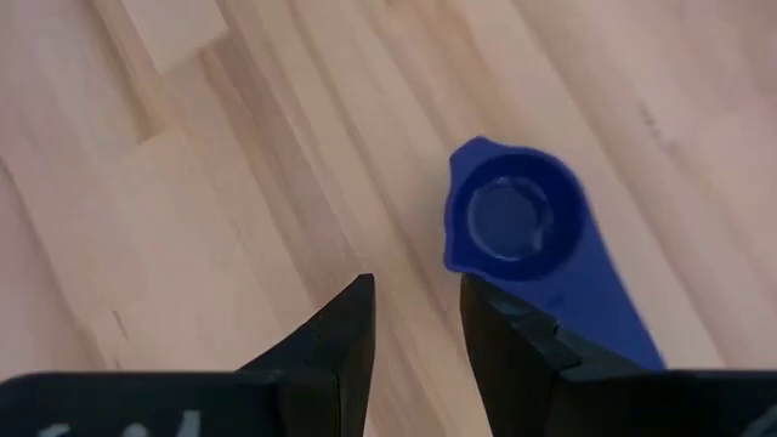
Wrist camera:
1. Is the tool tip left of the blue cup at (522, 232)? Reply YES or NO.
YES
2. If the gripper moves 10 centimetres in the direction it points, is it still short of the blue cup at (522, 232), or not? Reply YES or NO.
NO
